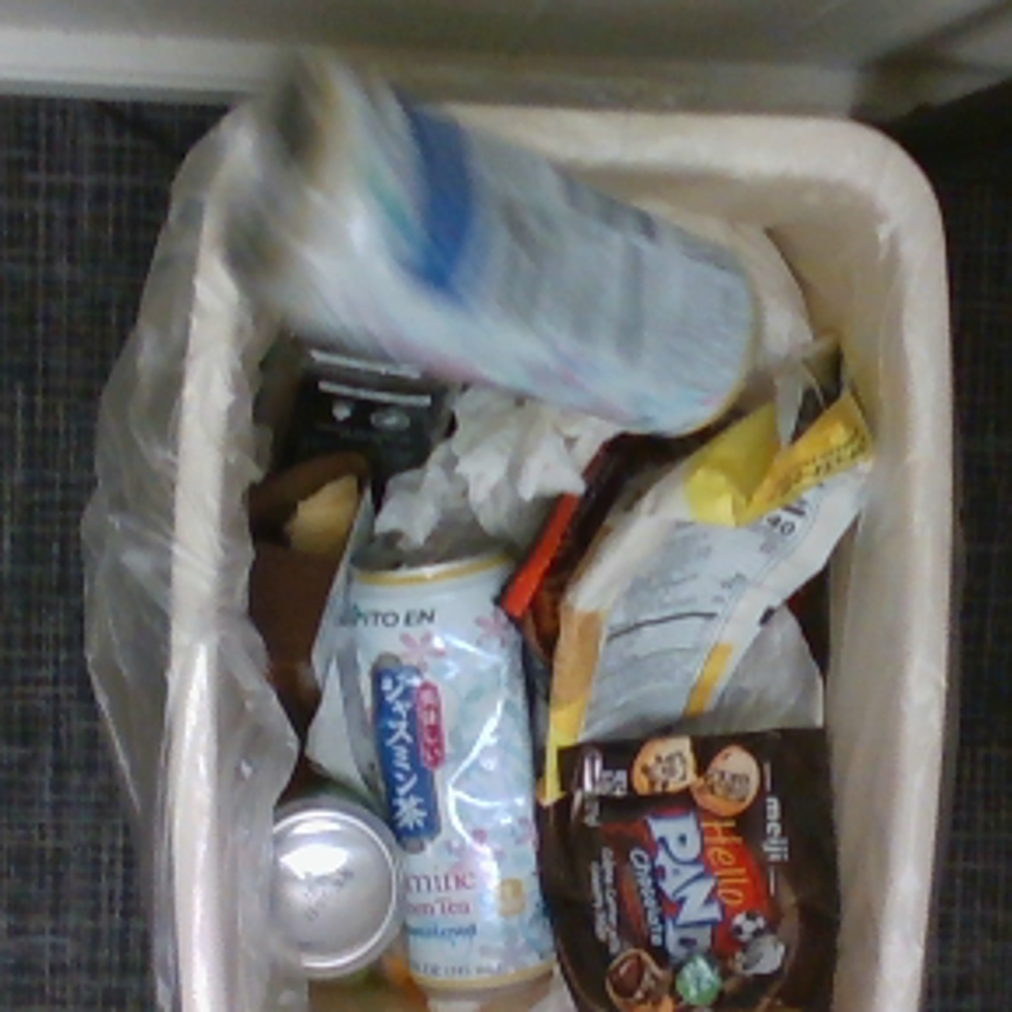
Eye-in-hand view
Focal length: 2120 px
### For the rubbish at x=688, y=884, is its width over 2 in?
yes

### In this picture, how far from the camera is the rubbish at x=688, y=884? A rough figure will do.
67 cm

